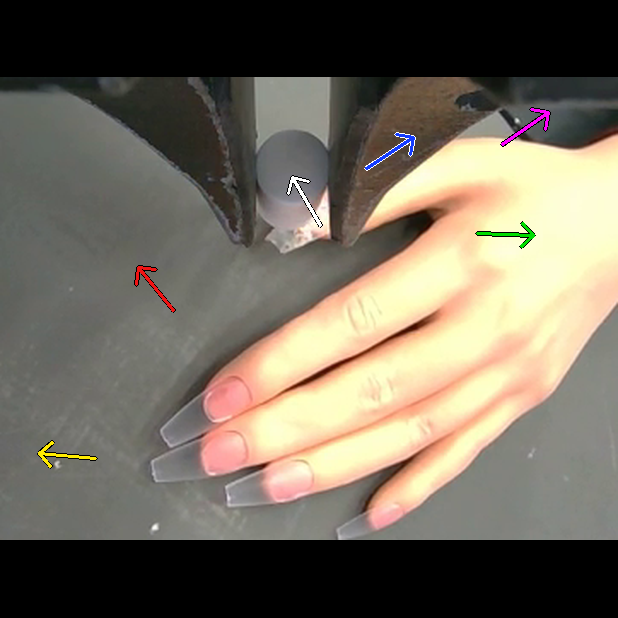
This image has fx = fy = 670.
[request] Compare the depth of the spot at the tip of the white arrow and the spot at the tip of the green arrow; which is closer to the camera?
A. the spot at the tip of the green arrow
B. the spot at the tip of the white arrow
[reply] B
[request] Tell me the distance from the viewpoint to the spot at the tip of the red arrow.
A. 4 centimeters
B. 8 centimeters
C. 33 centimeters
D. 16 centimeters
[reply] D
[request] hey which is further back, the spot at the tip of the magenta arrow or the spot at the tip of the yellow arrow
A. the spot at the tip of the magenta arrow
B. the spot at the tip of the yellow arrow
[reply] A
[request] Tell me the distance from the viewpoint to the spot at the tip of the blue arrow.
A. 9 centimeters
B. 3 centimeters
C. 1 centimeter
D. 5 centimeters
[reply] A
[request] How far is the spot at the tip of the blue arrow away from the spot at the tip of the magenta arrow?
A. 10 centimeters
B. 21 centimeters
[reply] B
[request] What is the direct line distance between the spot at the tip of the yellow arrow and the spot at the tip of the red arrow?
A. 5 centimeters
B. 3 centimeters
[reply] A
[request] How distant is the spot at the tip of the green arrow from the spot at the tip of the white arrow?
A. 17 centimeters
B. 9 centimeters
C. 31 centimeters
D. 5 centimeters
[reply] B
